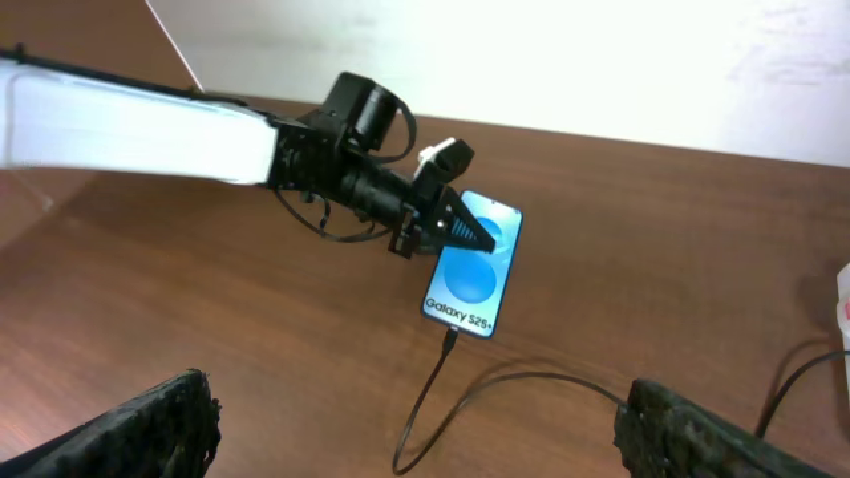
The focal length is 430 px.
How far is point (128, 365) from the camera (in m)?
0.55
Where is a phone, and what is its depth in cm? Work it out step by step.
Position in the image: (461, 303)
Edge pixels: (442, 252), (508, 275)
Size in pixels = √((508 − 442)² + (275 − 252)²) = 70 px
Actual size ≈ 7.3 cm
Distance from the camera = focal length × actual size ÷ size in pixels = 430 × 7.3 ÷ 70 = 44.8 cm
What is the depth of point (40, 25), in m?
0.76
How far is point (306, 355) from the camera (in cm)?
51.7
